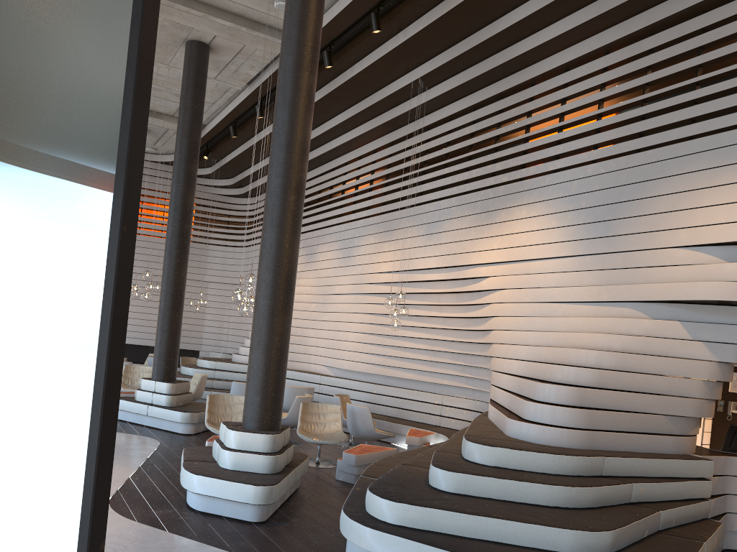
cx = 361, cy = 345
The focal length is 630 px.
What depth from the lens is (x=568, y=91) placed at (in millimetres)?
7687

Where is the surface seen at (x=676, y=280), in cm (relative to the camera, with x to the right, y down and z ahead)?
(306, -62, 616)

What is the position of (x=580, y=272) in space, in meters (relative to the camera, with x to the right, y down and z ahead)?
(2.49, -0.82, 7.21)

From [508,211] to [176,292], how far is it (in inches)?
201

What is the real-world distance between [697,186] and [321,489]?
485cm

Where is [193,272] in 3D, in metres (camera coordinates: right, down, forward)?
(-4.73, -2.03, 17.88)

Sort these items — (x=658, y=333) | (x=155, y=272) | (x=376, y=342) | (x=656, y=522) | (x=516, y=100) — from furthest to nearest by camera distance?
1. (x=155, y=272)
2. (x=376, y=342)
3. (x=516, y=100)
4. (x=658, y=333)
5. (x=656, y=522)

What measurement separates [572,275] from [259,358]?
376 cm

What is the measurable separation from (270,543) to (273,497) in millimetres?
510

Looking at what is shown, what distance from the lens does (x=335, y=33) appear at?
8985 millimetres

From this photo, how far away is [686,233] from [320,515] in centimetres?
441

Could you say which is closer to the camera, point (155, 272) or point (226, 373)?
point (226, 373)

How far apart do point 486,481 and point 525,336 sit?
326 cm

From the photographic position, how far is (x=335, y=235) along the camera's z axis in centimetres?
1280

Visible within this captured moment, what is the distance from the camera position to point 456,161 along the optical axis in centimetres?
960

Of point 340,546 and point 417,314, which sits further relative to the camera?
point 417,314

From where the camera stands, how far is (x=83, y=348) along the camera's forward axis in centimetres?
134

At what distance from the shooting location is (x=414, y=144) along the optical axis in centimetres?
1073

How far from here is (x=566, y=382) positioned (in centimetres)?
606

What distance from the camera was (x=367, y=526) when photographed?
443 centimetres

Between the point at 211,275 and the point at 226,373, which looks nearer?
the point at 226,373

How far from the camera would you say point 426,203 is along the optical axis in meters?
10.3

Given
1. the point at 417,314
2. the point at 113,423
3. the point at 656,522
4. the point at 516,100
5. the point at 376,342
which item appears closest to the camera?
the point at 113,423
